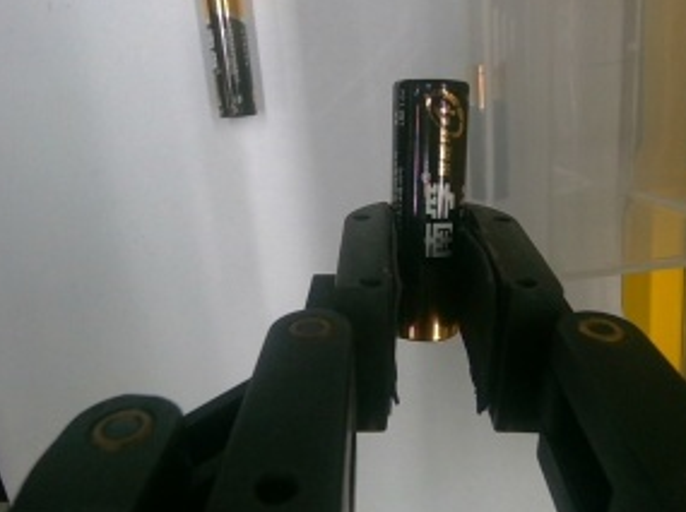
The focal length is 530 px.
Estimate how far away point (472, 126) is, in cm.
22.1
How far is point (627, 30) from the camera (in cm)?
22.0
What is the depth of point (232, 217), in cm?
21.7
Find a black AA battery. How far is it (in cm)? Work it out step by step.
Location: (429, 99)
Opposite edges: (430, 80), (430, 340)
Size in pixels = 340 − 80 = 260 px
True size ≈ 4.7 cm
Depth = focal length × true size ÷ size in pixels = 530 × 4.7 ÷ 260 = 9.6 cm
